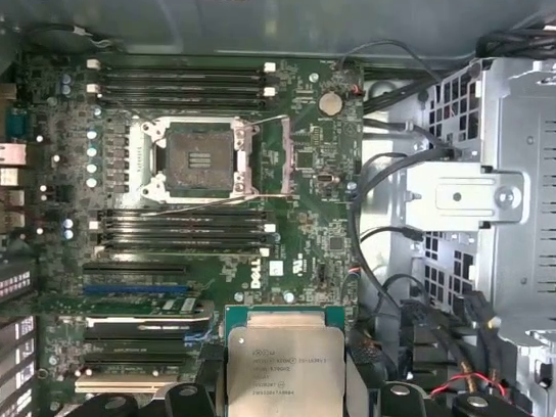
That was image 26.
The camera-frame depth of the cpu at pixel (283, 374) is 144 mm.
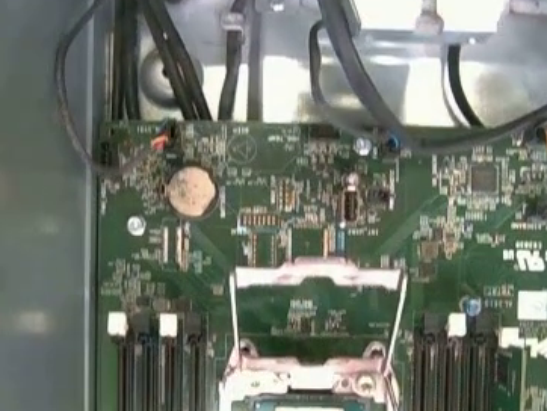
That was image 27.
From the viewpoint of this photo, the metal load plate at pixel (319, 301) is 254 mm away.
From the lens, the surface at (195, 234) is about 258 mm away.
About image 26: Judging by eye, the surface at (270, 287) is 365 mm from the camera.
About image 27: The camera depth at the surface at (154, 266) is 257 mm.
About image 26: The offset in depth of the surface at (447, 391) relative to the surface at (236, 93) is -53 mm.
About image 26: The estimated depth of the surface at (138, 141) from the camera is 350 mm.
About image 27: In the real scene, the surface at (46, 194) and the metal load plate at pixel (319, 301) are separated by 117 mm, point to point.
